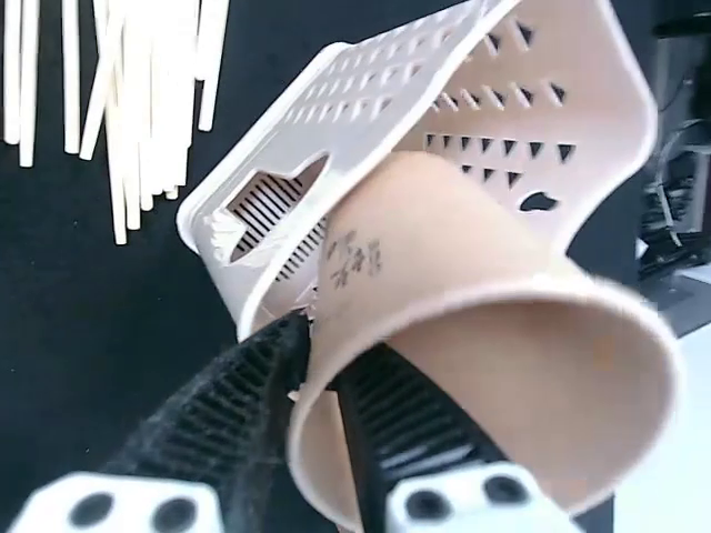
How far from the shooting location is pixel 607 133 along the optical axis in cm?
18.7

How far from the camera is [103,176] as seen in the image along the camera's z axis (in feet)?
0.815

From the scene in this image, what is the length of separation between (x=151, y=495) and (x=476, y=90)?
216 millimetres

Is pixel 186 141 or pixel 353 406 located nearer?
pixel 353 406

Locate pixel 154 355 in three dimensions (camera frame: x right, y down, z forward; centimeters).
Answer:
(-10.8, 5.3, 28.2)

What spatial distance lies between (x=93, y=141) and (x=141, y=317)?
93 mm

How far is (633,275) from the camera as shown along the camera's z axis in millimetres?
430

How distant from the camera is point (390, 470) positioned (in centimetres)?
8.6

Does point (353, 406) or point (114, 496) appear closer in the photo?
point (114, 496)

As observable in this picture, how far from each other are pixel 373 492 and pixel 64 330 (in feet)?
0.754

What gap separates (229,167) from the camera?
10.57 inches

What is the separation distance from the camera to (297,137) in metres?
0.219

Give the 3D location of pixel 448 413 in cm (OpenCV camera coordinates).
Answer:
(1.9, 3.0, 9.8)

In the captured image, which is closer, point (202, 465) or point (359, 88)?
point (202, 465)

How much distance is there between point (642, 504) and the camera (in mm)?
666

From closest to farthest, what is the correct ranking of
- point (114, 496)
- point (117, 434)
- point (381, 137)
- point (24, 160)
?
point (114, 496) < point (381, 137) < point (24, 160) < point (117, 434)

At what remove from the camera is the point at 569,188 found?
0.622ft

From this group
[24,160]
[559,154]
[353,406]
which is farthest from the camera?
[24,160]

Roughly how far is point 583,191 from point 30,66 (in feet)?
0.783

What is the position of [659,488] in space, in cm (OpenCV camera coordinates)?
(42.0, 30.8, 68.3)

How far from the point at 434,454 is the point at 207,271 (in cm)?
21.6

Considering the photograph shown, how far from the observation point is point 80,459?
0.280 meters

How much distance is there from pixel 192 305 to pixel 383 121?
0.573 ft
